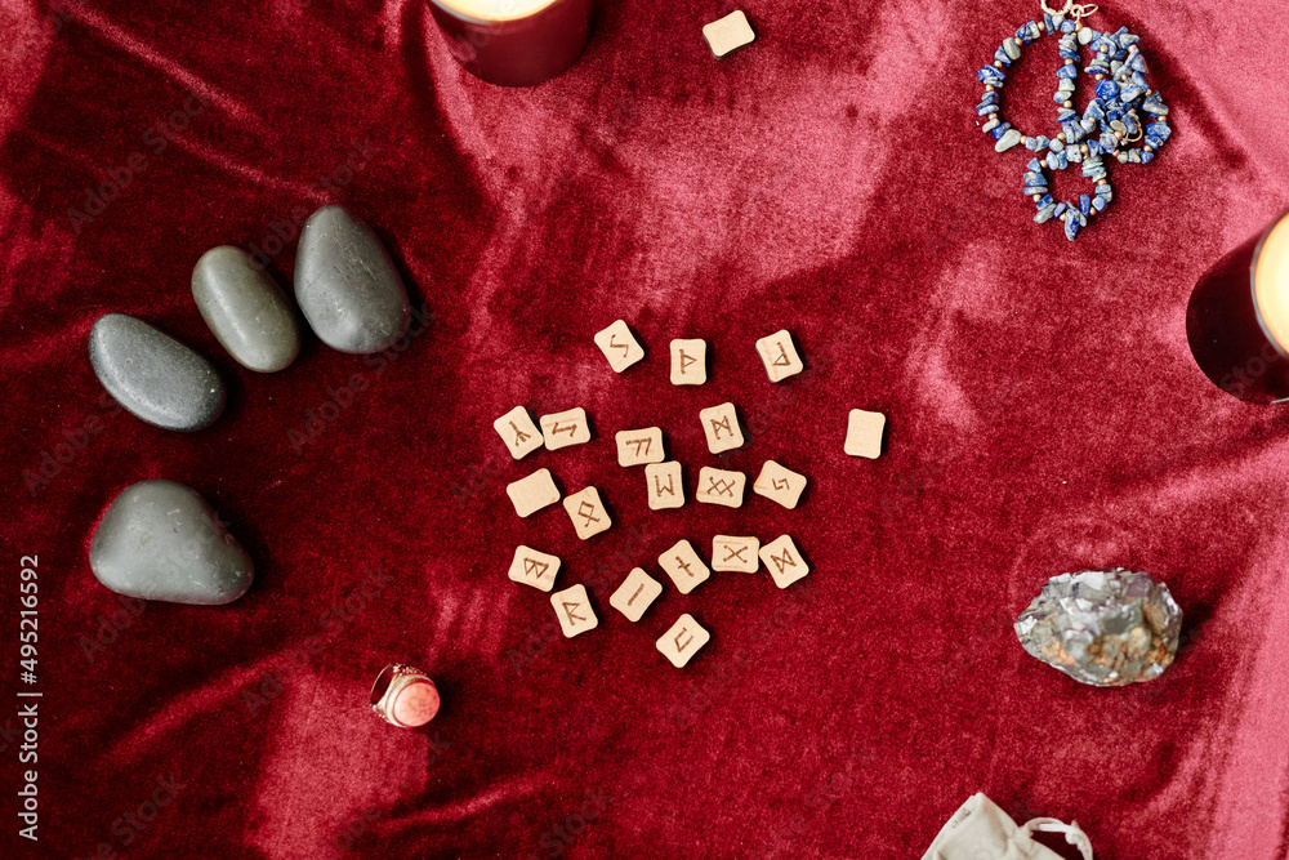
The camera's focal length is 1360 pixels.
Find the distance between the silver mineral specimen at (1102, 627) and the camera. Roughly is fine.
About 22 in
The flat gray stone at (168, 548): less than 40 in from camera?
Yes
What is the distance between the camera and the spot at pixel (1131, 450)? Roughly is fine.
About 23 in
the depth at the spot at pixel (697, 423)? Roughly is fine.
About 24 in
